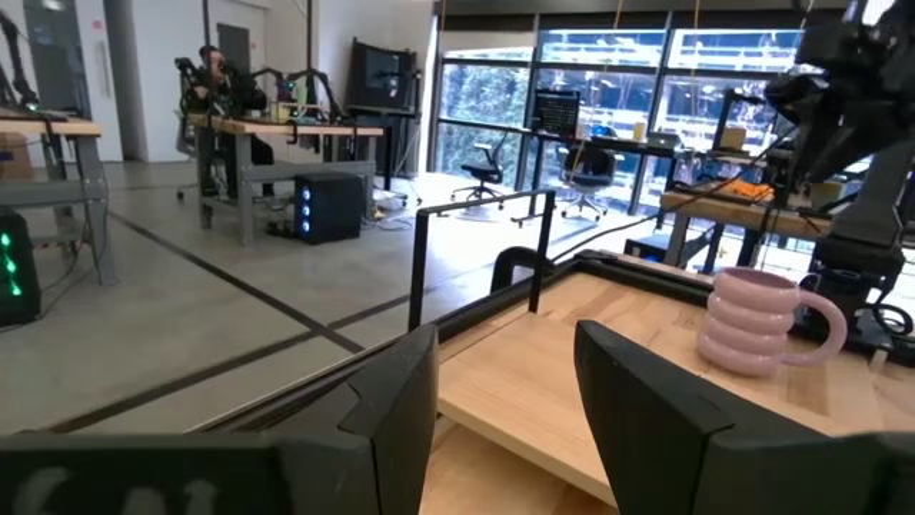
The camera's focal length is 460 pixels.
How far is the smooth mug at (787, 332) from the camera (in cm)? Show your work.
Real size ≈ 15.3 cm
Opposite edges: (708, 310), (840, 347)
Size in the image = √((840 - 708)² + (347 - 310)²) = 137 px
Depth = focal length × real size / size in the image = 460 × 15.3 / 137 = 51.4 cm
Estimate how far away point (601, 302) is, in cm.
68.1
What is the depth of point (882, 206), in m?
0.570
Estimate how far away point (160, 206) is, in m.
3.525
